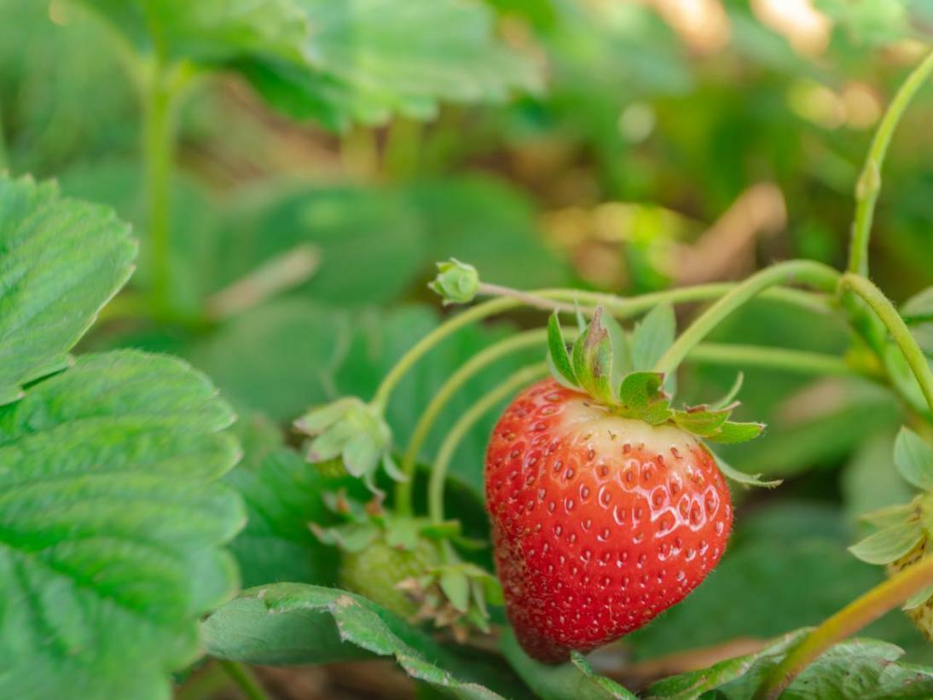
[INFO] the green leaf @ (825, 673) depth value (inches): 8.3
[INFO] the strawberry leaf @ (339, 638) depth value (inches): 8.7
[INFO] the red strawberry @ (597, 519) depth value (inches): 8.1
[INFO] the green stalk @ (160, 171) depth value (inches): 12.5
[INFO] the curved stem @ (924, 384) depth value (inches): 8.2
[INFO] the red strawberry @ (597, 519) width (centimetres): 3.2
